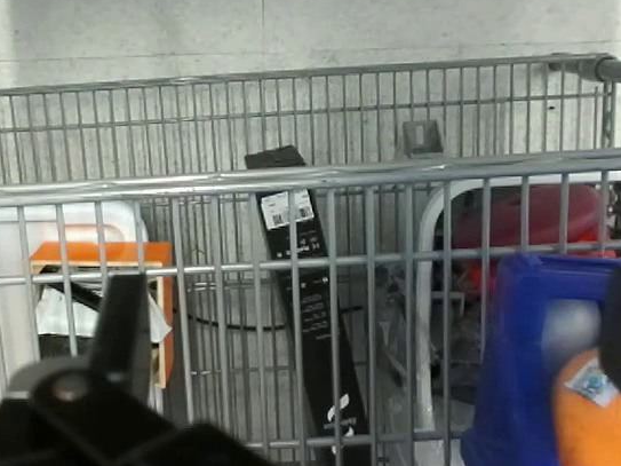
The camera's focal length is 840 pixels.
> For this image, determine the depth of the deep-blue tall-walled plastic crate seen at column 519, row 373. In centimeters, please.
37.4 centimeters
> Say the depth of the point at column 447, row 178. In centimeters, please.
43.5 centimeters
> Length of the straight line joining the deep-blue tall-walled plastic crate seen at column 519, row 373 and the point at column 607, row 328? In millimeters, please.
211 millimeters
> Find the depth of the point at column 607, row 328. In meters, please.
0.169 meters
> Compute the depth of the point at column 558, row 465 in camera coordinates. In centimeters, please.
35.2 centimeters
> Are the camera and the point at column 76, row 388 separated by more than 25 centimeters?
No
